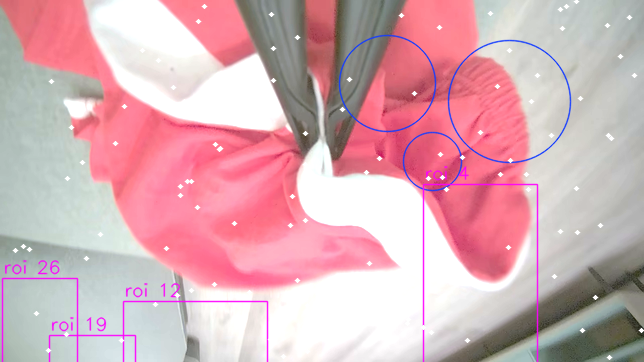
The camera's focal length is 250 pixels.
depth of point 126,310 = 0.56 m
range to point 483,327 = 1.69 m
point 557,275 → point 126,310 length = 1.88 m
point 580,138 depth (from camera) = 0.71 m
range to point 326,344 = 1.78 m
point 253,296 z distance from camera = 1.24 m
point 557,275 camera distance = 1.25 m
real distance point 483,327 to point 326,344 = 1.13 m
